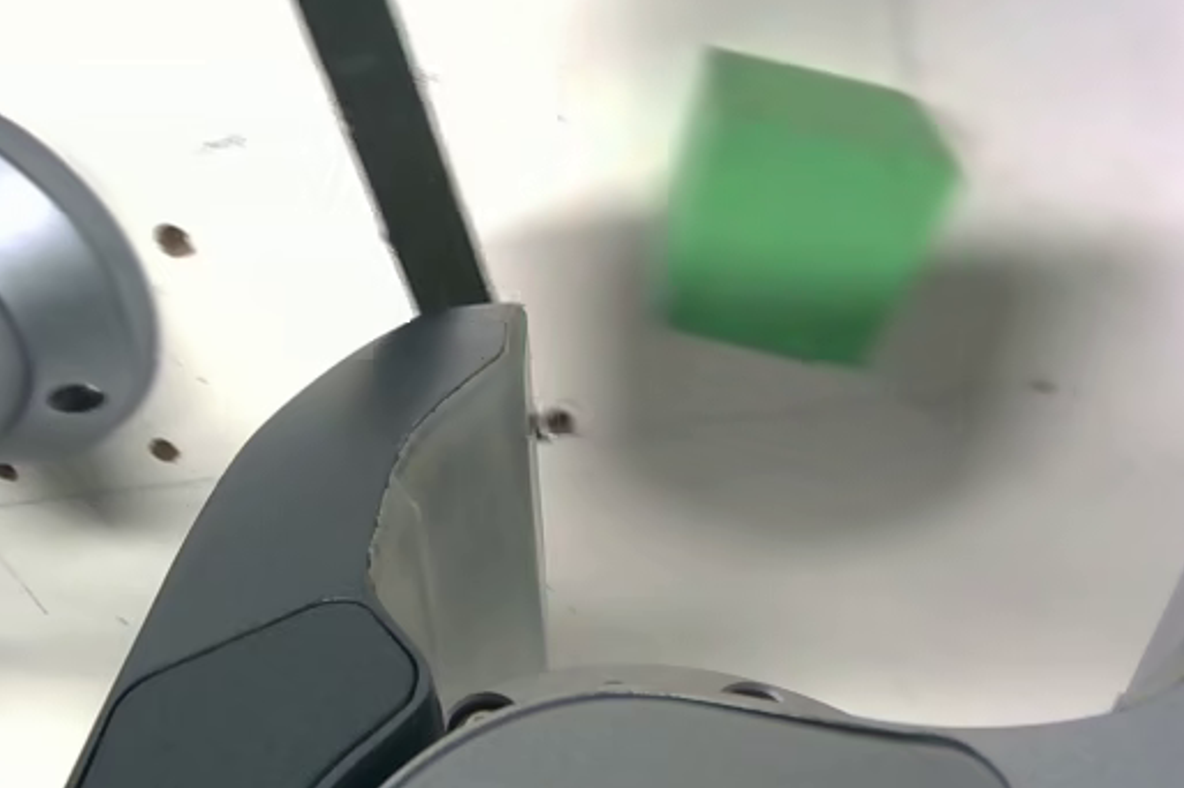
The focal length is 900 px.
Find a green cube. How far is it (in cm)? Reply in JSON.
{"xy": [814, 183], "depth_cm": 14.2}
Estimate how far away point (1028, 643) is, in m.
0.250
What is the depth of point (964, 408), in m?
0.209
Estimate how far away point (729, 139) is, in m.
0.141
